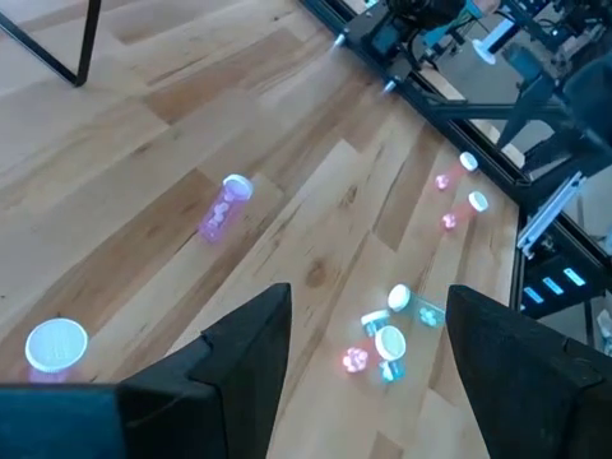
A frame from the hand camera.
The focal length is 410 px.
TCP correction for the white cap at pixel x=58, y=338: Left: 15.3 centimeters / down: 6.6 centimeters
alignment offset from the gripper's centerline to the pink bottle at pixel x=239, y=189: Left: 10.3 centimeters / down: 3.6 centimeters
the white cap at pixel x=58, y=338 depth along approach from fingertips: 8.0 centimeters
